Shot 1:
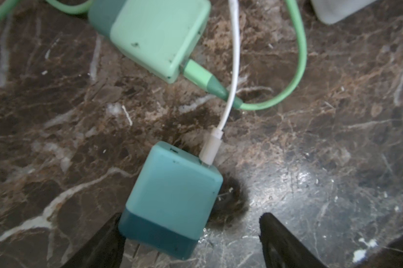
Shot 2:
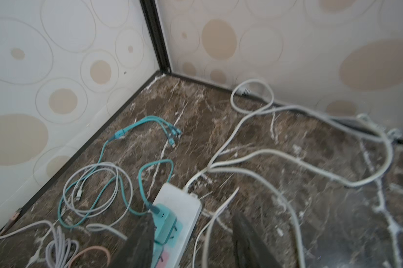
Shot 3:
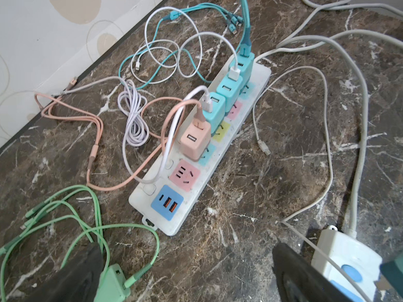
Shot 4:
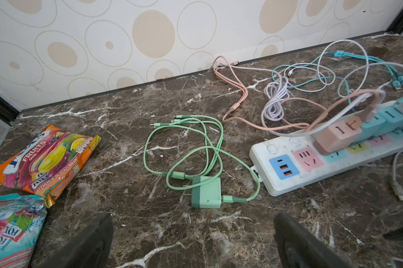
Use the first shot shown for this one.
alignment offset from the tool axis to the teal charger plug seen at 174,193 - Left: 8 millimeters and up: 27 millimeters.
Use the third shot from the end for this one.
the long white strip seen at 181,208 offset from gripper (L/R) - Left: 17 millimeters.
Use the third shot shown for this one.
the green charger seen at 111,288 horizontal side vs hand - Left.
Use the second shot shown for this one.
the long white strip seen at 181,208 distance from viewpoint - 279 millimeters.
